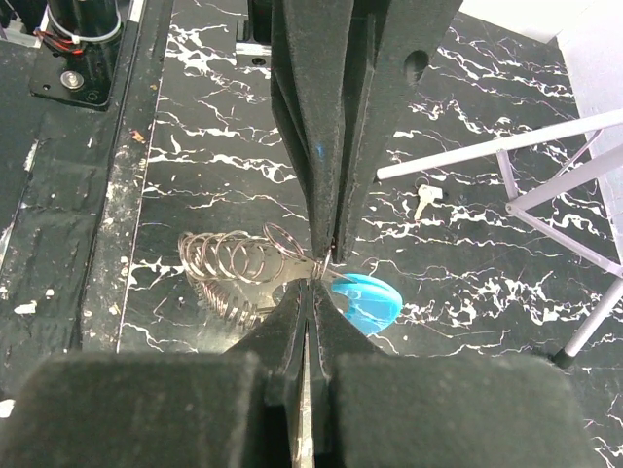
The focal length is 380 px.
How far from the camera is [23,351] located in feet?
1.000

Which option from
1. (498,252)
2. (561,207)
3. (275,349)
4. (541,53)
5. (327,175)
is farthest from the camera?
(541,53)

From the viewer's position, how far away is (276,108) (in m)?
0.168

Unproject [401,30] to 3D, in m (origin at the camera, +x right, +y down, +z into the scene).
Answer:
(0.026, -0.059, 0.108)

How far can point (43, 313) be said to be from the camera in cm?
31.8

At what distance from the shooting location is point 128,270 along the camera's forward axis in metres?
0.352

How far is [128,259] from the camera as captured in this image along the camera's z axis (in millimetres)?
357

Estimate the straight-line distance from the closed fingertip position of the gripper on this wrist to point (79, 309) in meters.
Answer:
0.276

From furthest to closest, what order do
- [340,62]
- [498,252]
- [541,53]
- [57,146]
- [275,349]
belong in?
[541,53] → [498,252] → [57,146] → [340,62] → [275,349]

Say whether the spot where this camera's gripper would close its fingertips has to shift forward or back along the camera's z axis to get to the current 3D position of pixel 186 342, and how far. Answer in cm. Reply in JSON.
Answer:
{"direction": "forward", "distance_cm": 19.7}

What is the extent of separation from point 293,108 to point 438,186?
1.356 ft

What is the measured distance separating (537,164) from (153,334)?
605 mm

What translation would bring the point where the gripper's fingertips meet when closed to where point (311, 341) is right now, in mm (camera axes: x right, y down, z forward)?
(1, 4, -63)

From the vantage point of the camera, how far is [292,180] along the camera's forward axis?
43.8 cm

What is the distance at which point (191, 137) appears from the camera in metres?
0.411

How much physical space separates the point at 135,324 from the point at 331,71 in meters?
0.302

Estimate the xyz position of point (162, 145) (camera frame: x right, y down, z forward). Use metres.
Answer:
(-0.156, -0.096, 0.397)

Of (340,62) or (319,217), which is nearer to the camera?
(340,62)

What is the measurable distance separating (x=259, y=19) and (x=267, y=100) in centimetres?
32.6

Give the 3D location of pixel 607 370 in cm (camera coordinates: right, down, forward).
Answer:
(40.6, 18.2, 51.7)

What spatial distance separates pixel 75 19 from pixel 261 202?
0.832 feet

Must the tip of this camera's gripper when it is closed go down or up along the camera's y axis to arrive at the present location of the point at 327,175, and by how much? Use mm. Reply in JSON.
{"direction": "up", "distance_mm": 42}

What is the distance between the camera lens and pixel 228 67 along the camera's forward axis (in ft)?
1.498

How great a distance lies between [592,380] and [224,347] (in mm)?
485

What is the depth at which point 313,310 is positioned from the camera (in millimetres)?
107

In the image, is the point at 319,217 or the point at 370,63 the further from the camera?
the point at 319,217

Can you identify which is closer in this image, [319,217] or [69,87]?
[319,217]
